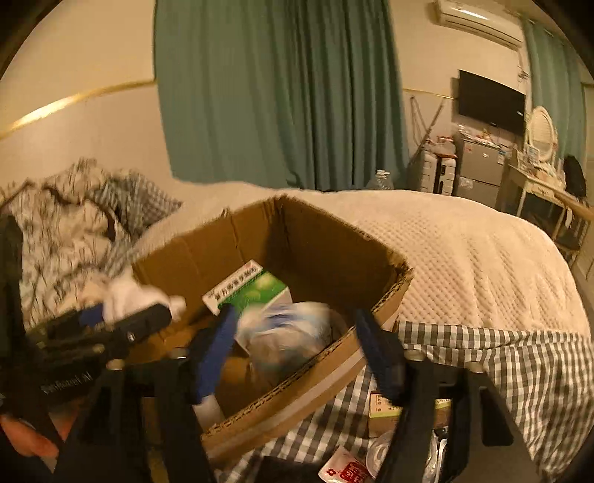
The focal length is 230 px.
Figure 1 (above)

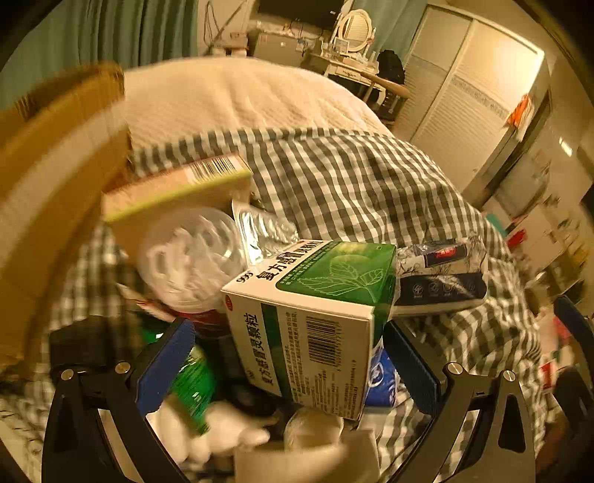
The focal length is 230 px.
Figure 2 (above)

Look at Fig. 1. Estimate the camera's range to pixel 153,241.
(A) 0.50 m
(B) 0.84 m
A
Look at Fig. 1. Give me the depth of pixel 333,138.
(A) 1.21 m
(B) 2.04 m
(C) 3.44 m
B
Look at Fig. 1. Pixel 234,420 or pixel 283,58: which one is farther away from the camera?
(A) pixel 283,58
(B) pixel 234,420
A
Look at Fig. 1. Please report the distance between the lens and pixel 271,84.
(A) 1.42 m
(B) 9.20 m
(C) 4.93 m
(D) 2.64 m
A
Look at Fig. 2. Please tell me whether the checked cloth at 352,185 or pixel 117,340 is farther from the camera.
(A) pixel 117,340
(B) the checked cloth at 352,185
B
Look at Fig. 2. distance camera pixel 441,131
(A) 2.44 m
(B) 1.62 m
B
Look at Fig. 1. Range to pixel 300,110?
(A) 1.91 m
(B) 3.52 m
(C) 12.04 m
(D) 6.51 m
A
